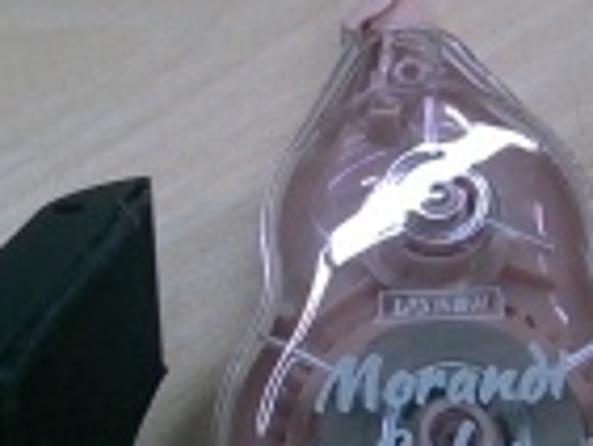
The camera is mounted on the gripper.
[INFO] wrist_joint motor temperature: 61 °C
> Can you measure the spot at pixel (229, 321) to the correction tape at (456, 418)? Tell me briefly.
3.6 cm
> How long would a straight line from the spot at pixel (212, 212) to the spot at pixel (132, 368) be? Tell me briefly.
I'd say 3.9 cm.
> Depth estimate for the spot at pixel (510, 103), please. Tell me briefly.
It's roughly 12.2 cm from the lens.
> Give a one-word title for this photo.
Stationery
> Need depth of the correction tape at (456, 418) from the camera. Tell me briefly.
Its depth is about 9.5 cm.
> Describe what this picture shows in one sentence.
A clear and pinkish correction tape dispenser with the word "Morandi" on it lies on a light wood-grain surface, with a black object at the left edge.
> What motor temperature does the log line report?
61 °C
